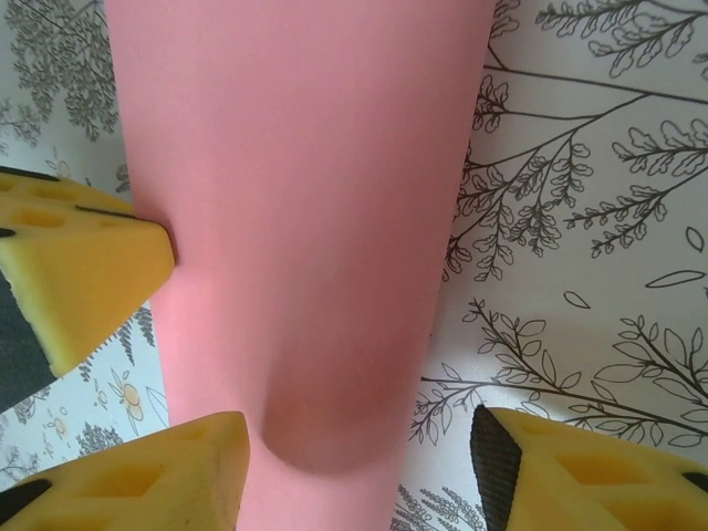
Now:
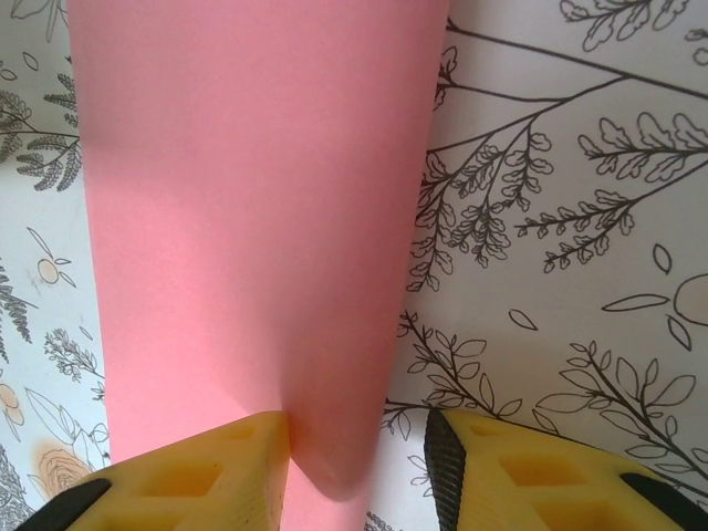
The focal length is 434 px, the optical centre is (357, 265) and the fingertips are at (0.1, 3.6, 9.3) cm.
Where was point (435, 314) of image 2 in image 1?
[499, 300]
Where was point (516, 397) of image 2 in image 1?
[575, 370]
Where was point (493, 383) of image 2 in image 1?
[554, 358]
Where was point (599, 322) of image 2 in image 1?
[644, 298]
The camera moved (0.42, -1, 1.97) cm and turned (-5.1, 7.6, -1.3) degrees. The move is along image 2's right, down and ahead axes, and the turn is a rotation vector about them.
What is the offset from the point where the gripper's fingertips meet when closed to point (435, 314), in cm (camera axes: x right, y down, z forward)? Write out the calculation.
In image 1: (499, 300)
Lens distortion: small
With the camera's turn undone = (499, 300) rotated by (5.1, -7.6, 1.3) degrees = (437, 263)
Shift in y = 263 - 314 = -51 px
Pixels from centre = 263 - 265 = -2 px
Depth = (focal length × move down - pixels from centre × move ahead) / shift = (434 × (-1) - (-2) × 1.97) / (-51) = (-434 - (-3.94)) / (-51) = -430.06 / (-51) = 8.4 cm
Right of the camera = (x - centre x) × depth / focal length = (435 - 357) × 8.4 / 434 = 1.5 cm
Down from the camera = (y - centre y) × depth / focal length = (314 - 265) × 8.4 / 434 = 0.9 cm
Offset = (right, down, depth) - fingertips = (1.5, 0.9, 8.4) - (0.1, 3.6, 9.3) = (1.4, -2.7, -0.9) cm
Would the fingertips close on that exact spot? no
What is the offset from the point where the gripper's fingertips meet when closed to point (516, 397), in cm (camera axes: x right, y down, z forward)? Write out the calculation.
In image 1: (575, 370)
Lens distortion: small
With the camera's turn undone = (575, 370) rotated by (5.1, -7.6, 1.3) degrees = (502, 329)
Shift in y = 329 - 397 = -68 px
Pixels from centre = 329 - 265 = 64 px
Depth = (focal length × move down - pixels from centre × move ahead) / shift = (434 × (-1) - 64 × 1.97) / (-68) = (-434 - 126.08) / (-68) = -560.08 / (-68) = 8.2 cm
Right of the camera = (x - centre x) × depth / focal length = (516 - 357) × 8.2 / 434 = 3.0 cm
Down from the camera = (y - centre y) × depth / focal length = (397 - 265) × 8.2 / 434 = 2.5 cm
Offset = (right, down, depth) - fingertips = (3.0, 2.5, 8.2) - (0.1, 3.6, 9.3) = (2.9, -1.1, -1.1) cm
Would the fingertips close on that exact spot? maybe
